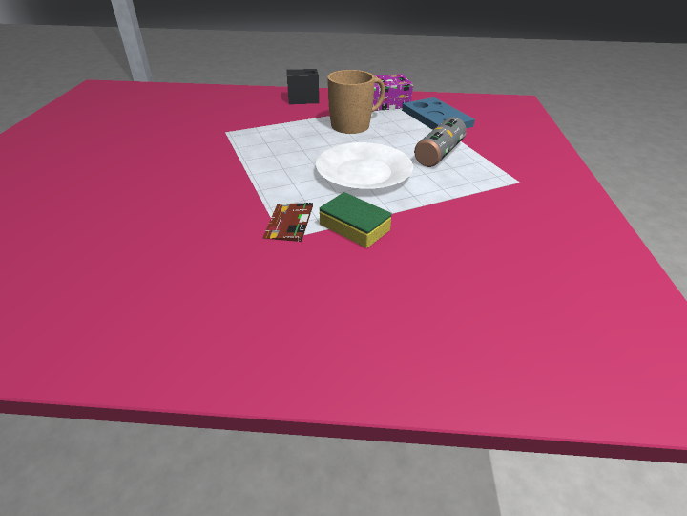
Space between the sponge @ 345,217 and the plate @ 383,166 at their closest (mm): 37
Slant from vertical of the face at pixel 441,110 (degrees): 85
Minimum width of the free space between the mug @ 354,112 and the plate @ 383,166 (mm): 79
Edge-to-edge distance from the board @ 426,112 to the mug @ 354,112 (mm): 69
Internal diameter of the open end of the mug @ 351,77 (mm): 86
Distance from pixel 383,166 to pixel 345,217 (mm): 221
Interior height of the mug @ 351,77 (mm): 102
